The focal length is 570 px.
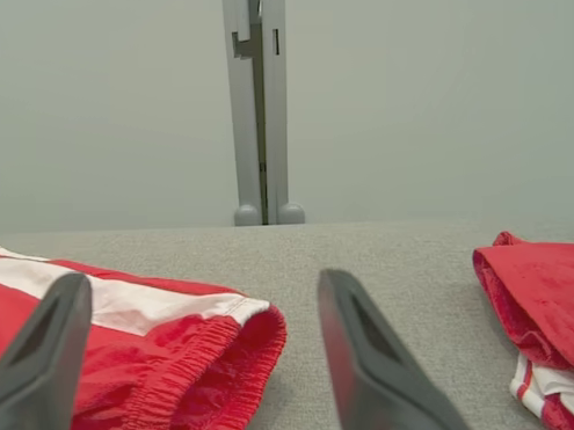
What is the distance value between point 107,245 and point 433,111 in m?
0.531

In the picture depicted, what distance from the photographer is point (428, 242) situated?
0.490 m

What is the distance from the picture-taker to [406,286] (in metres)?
0.416

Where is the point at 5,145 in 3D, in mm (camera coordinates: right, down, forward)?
(-453, -114, 873)

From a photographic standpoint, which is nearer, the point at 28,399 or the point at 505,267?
the point at 28,399

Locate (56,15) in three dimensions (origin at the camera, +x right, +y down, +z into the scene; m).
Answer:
(-0.333, -0.291, 0.802)

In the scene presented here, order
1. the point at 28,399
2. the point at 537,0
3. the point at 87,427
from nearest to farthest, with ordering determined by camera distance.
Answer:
1. the point at 28,399
2. the point at 87,427
3. the point at 537,0

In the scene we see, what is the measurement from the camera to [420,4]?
0.798 m

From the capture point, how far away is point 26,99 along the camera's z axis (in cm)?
84.6

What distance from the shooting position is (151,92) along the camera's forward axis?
0.848 m

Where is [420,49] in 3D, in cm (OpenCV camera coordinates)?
(17.4, -22.0, 82.0)

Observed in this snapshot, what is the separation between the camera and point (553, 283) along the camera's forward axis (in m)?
0.347

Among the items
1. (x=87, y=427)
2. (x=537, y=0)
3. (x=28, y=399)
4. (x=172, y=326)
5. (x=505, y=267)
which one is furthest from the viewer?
(x=537, y=0)

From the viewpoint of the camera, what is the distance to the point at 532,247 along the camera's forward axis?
1.288 ft

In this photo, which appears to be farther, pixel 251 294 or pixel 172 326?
pixel 251 294

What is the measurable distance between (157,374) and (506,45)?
72.6cm

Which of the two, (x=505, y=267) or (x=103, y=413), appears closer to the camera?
(x=103, y=413)

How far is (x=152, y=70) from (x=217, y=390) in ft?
2.139

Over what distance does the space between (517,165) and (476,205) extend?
7.8cm

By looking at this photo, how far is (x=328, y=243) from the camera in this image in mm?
493

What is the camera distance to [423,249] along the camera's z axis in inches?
18.69

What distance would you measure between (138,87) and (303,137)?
256mm

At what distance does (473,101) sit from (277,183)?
0.290m
